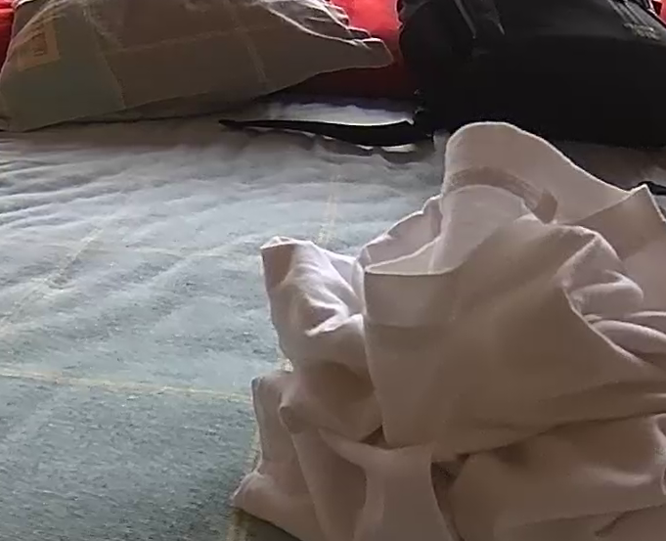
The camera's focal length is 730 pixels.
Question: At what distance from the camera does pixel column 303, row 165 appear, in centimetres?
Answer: 65.1 centimetres.

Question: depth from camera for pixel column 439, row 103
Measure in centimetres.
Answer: 79.2 centimetres.

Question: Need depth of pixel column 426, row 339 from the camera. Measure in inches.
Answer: 8.5 inches.

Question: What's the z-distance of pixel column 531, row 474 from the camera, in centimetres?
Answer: 21.2 centimetres.

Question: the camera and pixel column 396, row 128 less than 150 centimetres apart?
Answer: Yes.

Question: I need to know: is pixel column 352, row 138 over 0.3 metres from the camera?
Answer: Yes.

